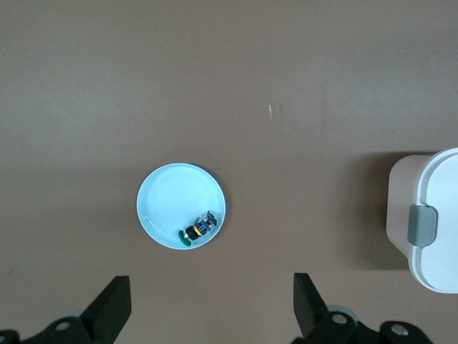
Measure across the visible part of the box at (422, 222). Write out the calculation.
True size ≈ 21.0 cm
Opposite edges: (422, 155), (422, 284)
Apparent size = 284 - 155 = 129 px
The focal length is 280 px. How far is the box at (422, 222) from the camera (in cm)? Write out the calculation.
Depth = focal length * true size / apparent size = 280 * 21.0 / 129 = 45.6 cm
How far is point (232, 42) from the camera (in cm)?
53.6
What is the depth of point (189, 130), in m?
0.565
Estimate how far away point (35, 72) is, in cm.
55.9
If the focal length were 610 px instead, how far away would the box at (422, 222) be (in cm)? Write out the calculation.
Depth = focal length * true size / apparent size = 610 * 21.0 / 129 = 99.3 cm
